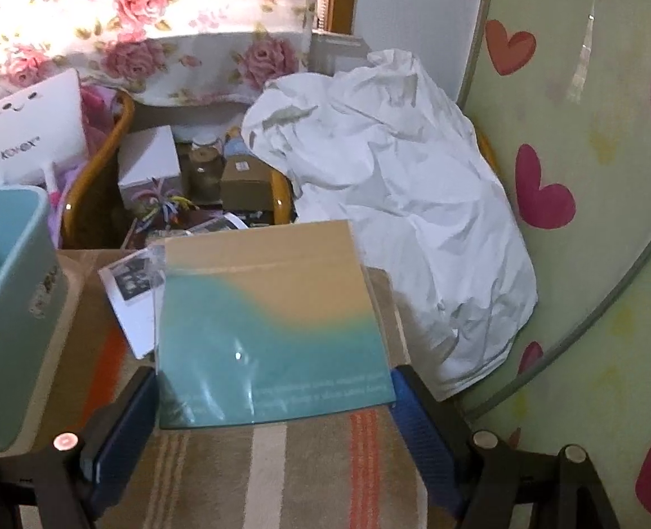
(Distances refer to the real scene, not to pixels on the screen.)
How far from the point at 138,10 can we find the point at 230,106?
448 millimetres

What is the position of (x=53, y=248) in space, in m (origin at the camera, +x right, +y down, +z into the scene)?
(-0.359, -0.025, 0.359)

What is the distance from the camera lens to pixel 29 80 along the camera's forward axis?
0.73m

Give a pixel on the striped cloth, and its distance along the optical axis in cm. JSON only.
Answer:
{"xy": [259, 504], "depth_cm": 29.3}

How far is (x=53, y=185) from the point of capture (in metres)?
0.61

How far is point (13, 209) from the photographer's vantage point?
1.116ft

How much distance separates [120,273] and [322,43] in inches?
34.56

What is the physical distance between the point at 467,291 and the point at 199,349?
2.210 feet

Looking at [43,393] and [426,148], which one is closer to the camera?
[43,393]

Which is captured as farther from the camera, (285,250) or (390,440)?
(390,440)

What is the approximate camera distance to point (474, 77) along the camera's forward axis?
957 millimetres

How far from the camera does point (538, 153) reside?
719 millimetres

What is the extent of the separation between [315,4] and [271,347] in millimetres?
1024

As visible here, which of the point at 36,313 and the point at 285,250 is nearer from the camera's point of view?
the point at 285,250

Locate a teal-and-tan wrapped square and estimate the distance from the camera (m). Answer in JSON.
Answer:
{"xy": [271, 324], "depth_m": 0.107}

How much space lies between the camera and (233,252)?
119 millimetres

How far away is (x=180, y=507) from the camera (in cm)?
27.3

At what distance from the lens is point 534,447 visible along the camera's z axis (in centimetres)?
68.3

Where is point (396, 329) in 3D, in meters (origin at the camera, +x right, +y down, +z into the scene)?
(0.099, 0.089, 0.470)
